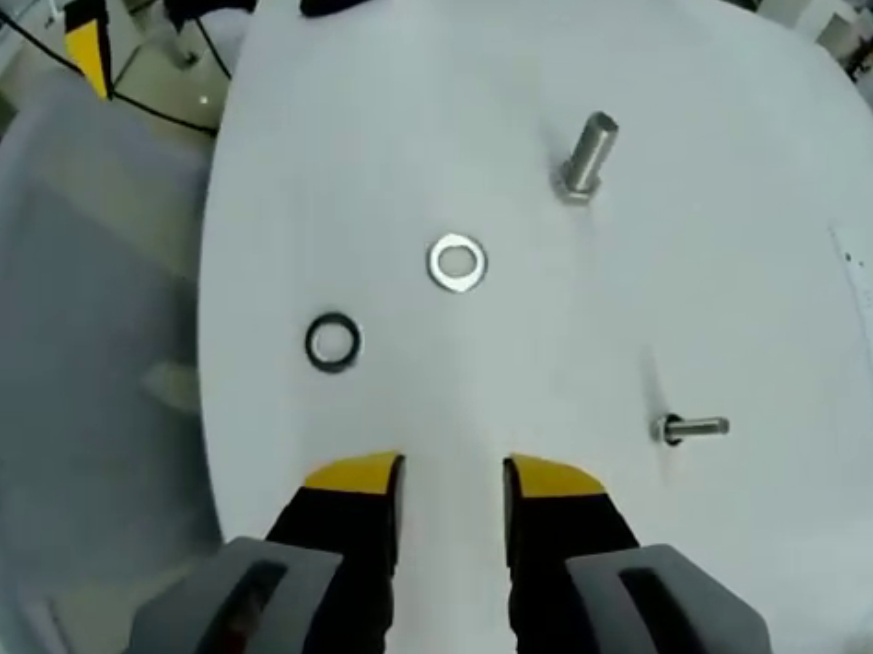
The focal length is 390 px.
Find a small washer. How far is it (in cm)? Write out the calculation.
Pixel: (332, 317)
Opposite edges: (332, 312), (332, 373)
Size in the image = 373 - 312 = 61 px
Real size ~ 3.4 cm
Depth = focal length * real size / size in the image = 390 * 3.4 / 61 = 21.7 cm
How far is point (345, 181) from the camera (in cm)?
24.9
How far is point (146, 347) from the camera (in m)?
0.200
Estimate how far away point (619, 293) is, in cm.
22.1
